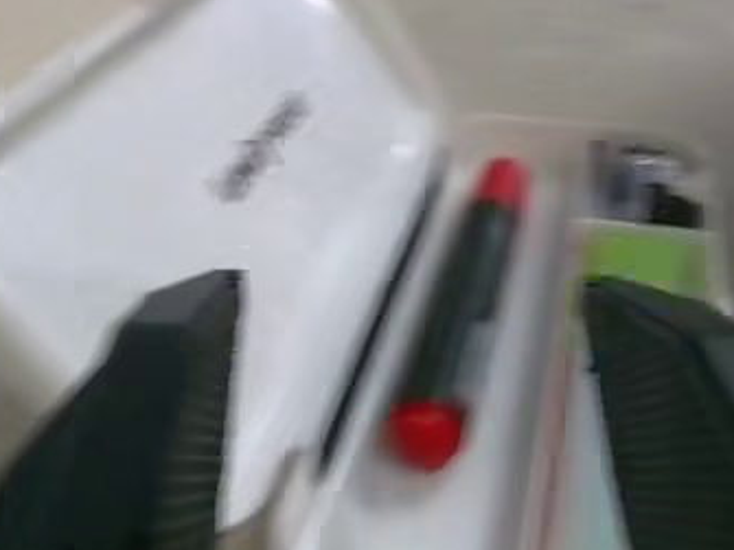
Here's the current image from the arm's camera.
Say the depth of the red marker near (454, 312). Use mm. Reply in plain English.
Roughly 232 mm from the viewpoint.
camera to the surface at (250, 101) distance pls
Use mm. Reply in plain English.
Looks like 237 mm.
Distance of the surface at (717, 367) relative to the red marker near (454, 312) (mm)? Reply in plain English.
They're about 159 mm apart.
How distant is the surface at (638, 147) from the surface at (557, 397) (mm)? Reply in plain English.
The distance is about 131 mm.
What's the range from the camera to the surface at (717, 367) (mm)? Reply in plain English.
It's about 74 mm away.
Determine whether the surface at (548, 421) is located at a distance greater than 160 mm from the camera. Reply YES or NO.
YES.
